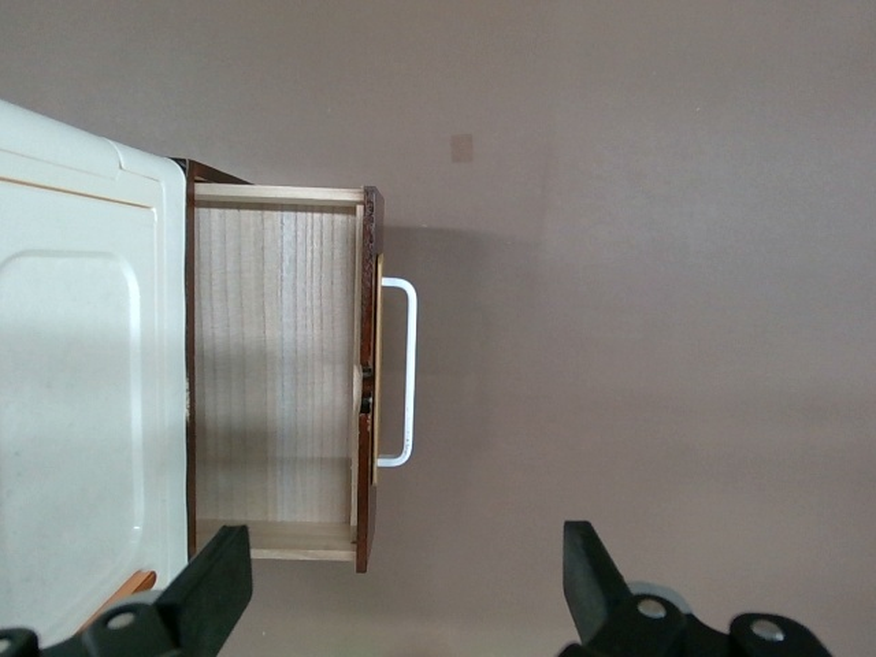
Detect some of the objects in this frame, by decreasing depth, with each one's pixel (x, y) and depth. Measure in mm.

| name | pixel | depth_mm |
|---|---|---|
| wooden drawer | [284, 284] | 480 |
| orange wooden stick | [140, 581] | 359 |
| white plastic cabinet | [93, 379] | 306 |

